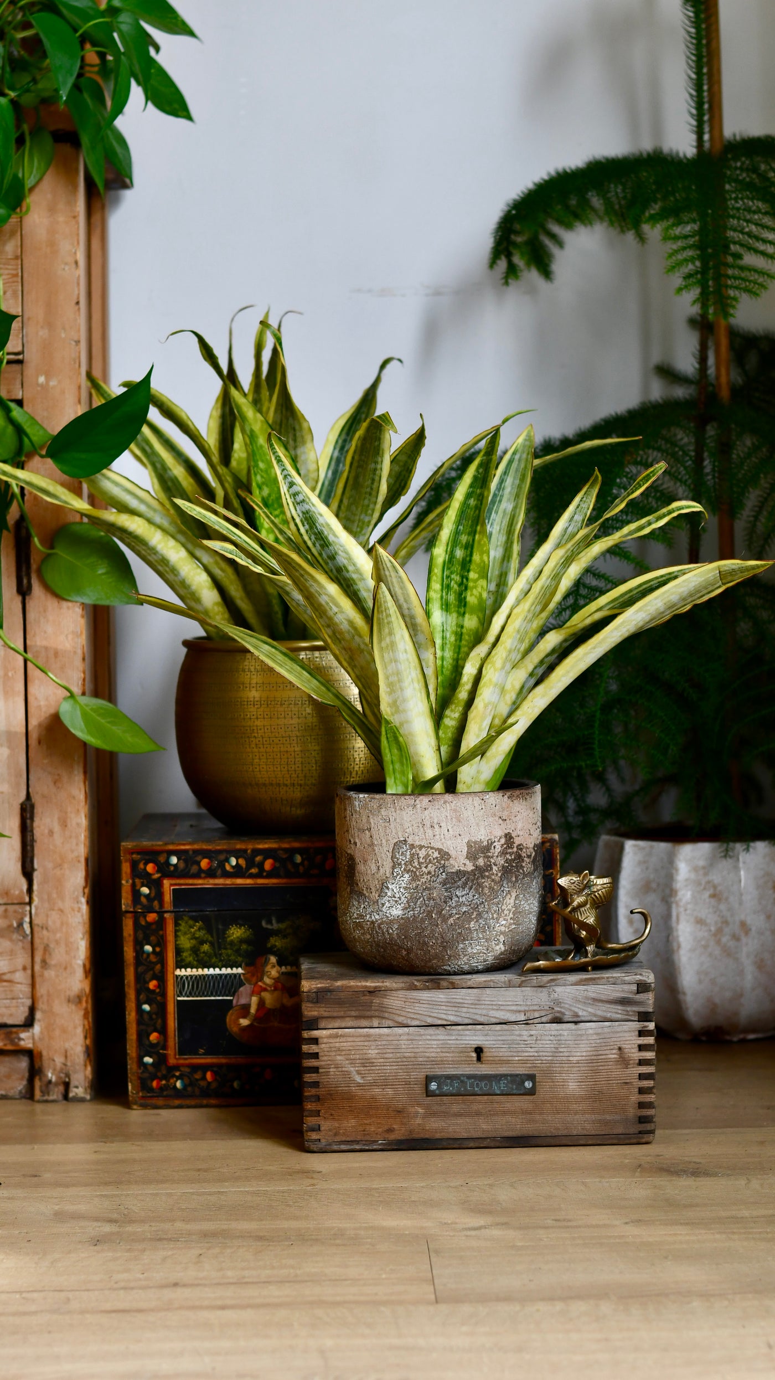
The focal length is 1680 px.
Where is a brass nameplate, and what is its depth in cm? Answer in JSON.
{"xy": [480, 1085], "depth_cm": 117.2}
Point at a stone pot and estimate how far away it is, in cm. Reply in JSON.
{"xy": [439, 878], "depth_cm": 116.0}
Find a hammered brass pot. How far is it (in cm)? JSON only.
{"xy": [264, 740], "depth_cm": 129.3}
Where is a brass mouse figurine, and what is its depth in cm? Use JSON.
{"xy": [588, 926], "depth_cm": 120.3}
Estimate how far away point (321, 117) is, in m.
1.526
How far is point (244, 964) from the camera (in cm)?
127.1
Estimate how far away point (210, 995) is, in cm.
126.9
